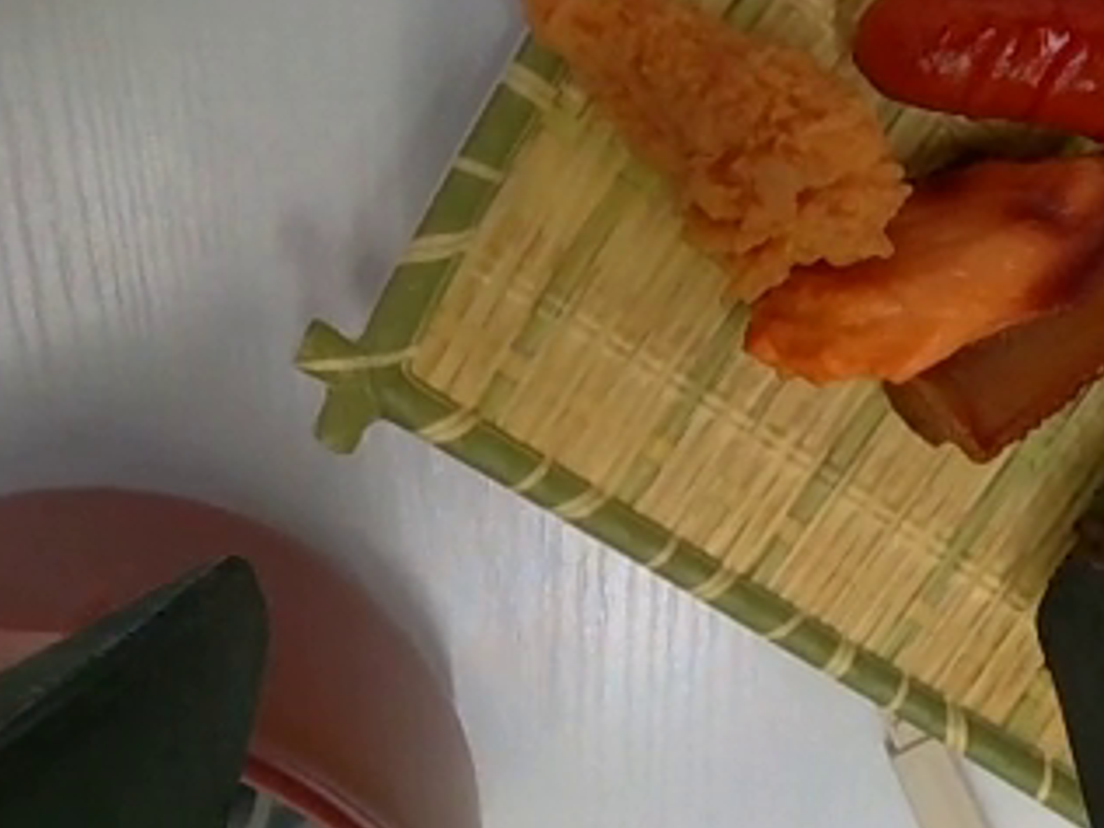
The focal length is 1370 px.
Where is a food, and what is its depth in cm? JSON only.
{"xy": [770, 151], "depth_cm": 21.9}
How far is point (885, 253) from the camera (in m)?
0.234
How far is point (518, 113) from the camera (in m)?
0.237
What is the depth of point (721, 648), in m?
0.292
